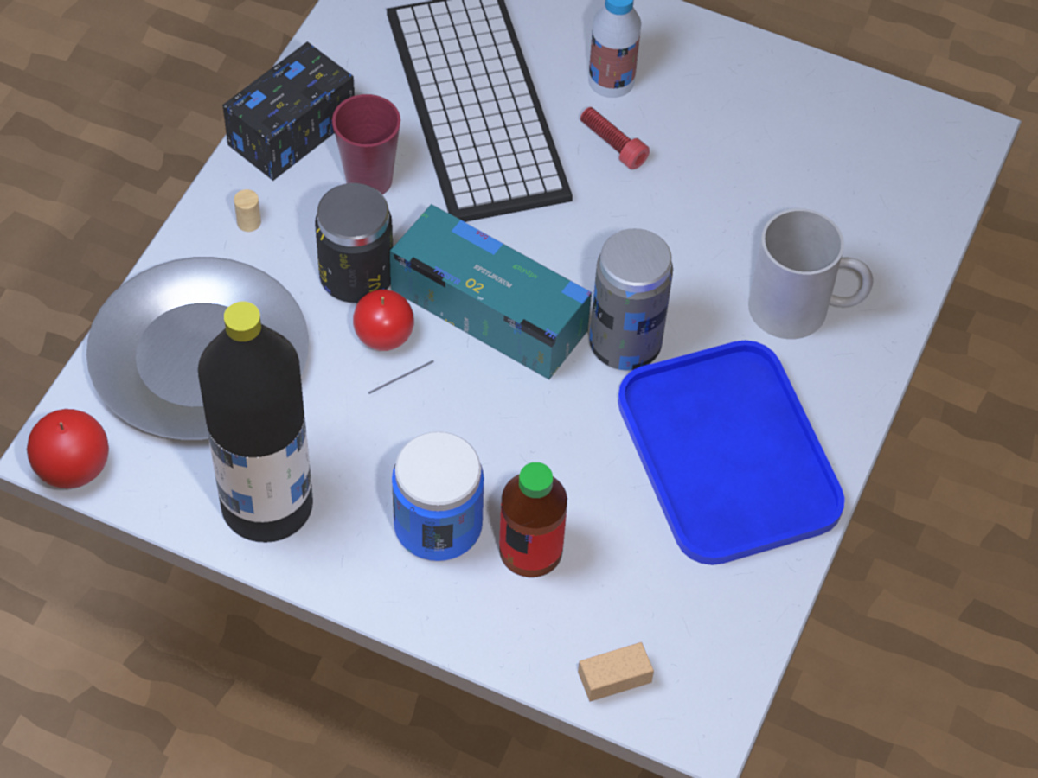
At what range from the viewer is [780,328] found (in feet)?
7.16

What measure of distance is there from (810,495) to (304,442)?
0.49 m

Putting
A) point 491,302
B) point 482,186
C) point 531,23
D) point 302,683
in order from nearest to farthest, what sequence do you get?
point 491,302 → point 482,186 → point 531,23 → point 302,683

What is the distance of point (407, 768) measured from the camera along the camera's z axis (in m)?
2.66

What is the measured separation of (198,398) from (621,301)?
426 millimetres

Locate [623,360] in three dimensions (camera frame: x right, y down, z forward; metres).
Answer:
(0.103, -0.028, 2.148)

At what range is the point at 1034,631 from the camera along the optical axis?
279.0 centimetres

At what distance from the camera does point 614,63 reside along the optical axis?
7.593 ft

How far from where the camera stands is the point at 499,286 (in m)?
2.13

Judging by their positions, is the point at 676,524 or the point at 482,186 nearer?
the point at 676,524

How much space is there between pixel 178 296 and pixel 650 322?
18.90 inches

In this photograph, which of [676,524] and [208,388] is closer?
[208,388]

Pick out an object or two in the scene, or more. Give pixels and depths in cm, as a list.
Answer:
- keyboard (477, 108): 232.5 cm
- box (287, 110): 225.1 cm

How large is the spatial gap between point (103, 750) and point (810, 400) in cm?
103.8

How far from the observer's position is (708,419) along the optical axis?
84.11 inches

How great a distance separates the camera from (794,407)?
213.9cm

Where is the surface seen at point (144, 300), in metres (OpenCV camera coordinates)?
(-0.375, -0.089, 2.184)

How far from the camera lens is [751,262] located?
2246 mm
